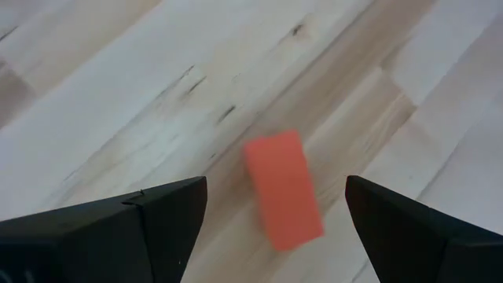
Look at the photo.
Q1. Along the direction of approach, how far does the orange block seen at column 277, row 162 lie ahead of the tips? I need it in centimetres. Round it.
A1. About 3 cm

